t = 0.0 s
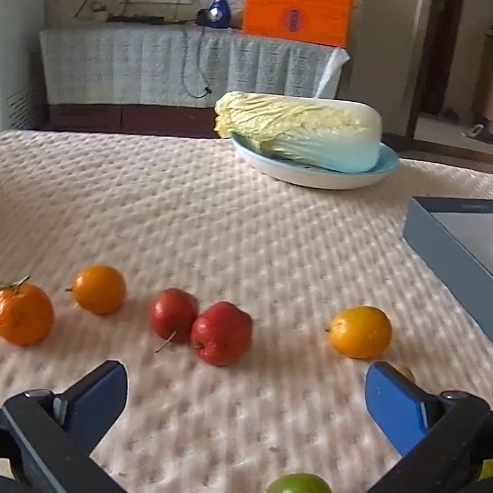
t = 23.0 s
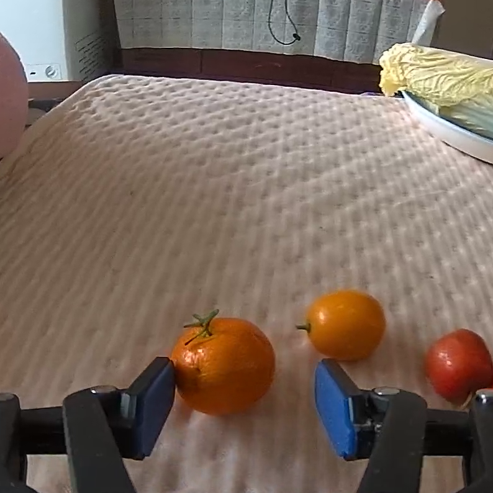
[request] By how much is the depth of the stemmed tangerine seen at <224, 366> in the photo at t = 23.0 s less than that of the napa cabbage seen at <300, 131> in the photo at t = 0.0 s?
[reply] 35 cm
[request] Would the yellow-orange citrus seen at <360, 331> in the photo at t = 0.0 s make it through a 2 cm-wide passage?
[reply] no
